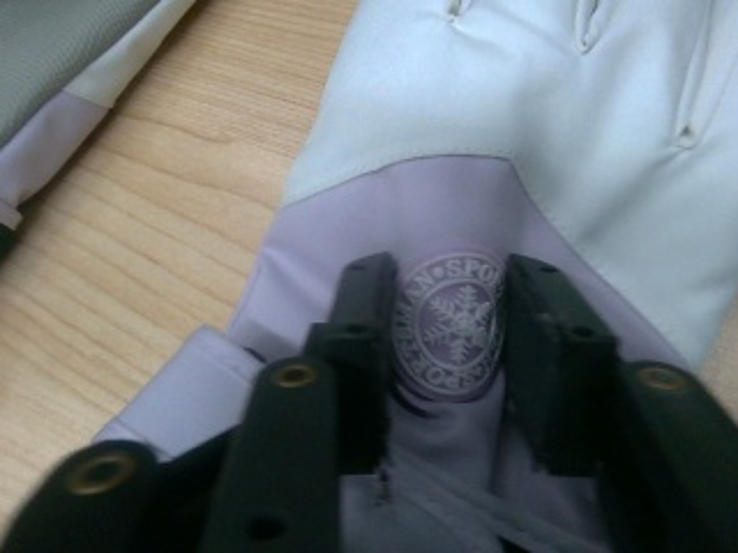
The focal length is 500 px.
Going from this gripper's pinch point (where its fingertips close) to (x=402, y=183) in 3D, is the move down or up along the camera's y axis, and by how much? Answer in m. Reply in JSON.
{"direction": "up", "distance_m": 0.025}

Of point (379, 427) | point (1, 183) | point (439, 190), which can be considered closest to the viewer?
point (379, 427)

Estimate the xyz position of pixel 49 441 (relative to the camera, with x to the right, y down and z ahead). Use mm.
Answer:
(-83, 43, 136)

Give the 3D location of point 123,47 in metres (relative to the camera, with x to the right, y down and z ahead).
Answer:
(-0.076, -0.071, 0.159)

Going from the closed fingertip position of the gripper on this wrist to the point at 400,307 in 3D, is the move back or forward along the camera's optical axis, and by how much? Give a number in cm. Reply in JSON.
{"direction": "back", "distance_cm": 1.9}

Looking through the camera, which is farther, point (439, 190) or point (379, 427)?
point (439, 190)

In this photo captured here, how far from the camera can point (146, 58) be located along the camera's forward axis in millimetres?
169

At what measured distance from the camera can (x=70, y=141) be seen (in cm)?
15.6

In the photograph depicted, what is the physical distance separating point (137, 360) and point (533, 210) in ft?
0.362

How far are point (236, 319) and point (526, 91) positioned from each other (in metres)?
0.077

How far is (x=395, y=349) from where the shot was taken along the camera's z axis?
91 mm

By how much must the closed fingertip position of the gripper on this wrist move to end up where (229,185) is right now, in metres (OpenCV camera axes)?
(-0.058, -0.034, 0.044)

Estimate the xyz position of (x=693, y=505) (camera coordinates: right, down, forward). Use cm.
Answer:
(3.1, 2.2, 4.6)

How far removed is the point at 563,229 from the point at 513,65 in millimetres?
35

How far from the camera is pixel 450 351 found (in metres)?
0.090

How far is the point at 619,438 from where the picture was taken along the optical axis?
0.065 m

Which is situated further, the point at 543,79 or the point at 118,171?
the point at 118,171

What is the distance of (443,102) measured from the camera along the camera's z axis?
3.91 inches

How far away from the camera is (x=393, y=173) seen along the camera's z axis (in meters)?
0.099

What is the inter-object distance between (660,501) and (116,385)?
0.431ft

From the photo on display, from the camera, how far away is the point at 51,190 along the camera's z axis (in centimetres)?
16.6

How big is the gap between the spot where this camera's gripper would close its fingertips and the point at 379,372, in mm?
41

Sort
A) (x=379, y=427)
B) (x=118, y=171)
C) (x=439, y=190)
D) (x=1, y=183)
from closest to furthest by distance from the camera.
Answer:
(x=379, y=427), (x=439, y=190), (x=1, y=183), (x=118, y=171)

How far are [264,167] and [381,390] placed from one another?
10.1 centimetres

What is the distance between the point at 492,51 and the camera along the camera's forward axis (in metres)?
0.103

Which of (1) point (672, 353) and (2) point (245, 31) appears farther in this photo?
(2) point (245, 31)

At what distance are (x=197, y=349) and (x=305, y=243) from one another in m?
0.030
